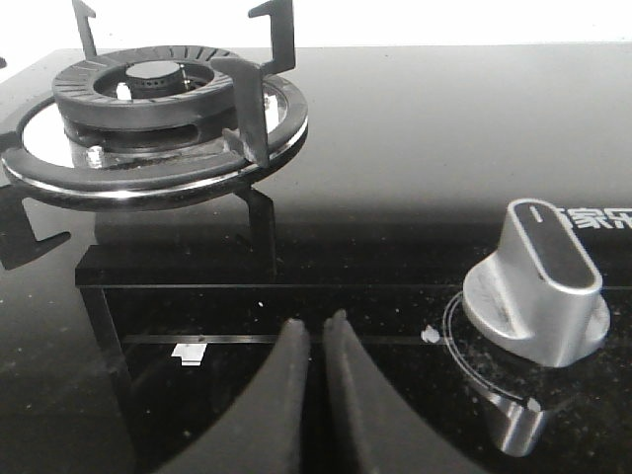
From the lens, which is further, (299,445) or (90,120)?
(90,120)

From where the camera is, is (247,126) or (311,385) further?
(247,126)

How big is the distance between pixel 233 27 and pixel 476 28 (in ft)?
0.897

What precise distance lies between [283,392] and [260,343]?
8.3 cm

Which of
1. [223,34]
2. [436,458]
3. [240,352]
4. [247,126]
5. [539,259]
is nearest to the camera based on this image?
[436,458]

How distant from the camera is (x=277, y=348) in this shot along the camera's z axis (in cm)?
9.7

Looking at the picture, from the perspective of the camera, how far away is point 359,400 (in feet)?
0.261

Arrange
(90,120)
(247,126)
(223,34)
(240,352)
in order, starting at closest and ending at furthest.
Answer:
(240,352) < (247,126) < (90,120) < (223,34)

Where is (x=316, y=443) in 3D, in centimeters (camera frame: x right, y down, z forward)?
(0.0, 5.6, 12.0)

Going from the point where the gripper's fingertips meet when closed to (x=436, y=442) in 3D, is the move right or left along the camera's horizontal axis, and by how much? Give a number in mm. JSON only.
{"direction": "right", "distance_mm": 17}

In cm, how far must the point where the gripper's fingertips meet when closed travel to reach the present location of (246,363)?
4.6

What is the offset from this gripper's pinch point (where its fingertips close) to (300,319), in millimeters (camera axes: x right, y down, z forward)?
(-5, 3, 53)

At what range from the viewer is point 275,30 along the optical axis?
13.02 inches

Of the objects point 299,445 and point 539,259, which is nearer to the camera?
point 299,445

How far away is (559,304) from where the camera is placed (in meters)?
0.126

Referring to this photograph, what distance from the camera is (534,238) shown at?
139mm

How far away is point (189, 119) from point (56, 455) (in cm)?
18.1

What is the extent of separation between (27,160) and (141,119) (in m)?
0.062

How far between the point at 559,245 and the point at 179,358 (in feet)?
0.394

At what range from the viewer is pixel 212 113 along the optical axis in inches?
10.81

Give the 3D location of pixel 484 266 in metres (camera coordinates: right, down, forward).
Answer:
(0.055, 0.016, 0.159)

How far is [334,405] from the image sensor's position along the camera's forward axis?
0.295 feet

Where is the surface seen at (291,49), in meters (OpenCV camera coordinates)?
(-0.017, -0.118, 0.343)

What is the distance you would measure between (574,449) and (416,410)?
4.1cm

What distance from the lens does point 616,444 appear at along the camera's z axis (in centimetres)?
12.9

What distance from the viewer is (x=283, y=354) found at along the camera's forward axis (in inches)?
3.68

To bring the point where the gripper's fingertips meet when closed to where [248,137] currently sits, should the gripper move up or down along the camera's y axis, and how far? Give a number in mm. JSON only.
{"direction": "up", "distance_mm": 73}
